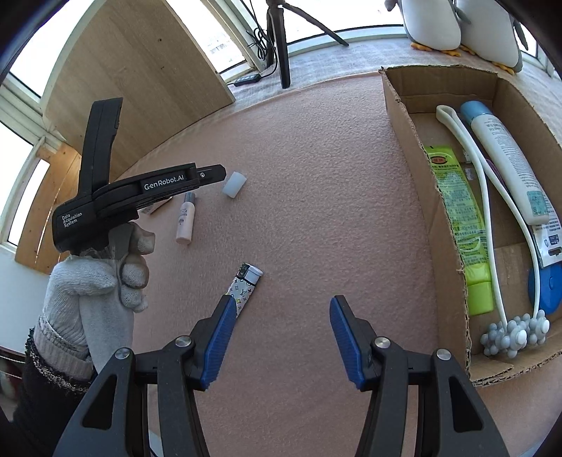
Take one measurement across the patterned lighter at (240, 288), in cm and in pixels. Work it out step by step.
Actual size ≈ 2.1 cm
Edges: (231, 283), (251, 294)
Size in the image = √((251 - 231)² + (294 - 283)²) = 23 px
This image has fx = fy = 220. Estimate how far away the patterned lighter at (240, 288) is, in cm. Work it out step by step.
Depth = focal length × actual size / size in the image = 220 × 2.1 / 23 = 20.1 cm
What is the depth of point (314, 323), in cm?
16.5
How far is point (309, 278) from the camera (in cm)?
17.9
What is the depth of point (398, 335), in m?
0.134
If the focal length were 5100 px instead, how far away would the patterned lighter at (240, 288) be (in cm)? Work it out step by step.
Depth = focal length × actual size / size in the image = 5100 × 2.1 / 23 = 465.7 cm
